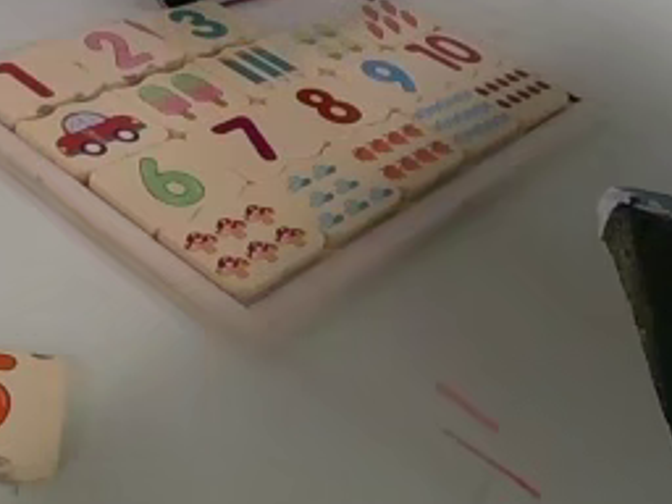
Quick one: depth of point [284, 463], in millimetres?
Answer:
206 mm
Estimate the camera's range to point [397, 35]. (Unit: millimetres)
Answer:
367 mm
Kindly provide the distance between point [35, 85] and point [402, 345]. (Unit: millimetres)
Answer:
122 mm
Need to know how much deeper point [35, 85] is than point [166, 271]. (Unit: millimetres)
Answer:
39 mm
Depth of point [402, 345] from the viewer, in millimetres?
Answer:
243 mm
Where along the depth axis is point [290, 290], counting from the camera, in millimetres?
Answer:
244 mm
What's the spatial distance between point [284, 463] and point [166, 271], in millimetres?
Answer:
54 mm
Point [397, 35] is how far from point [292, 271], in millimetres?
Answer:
147 mm
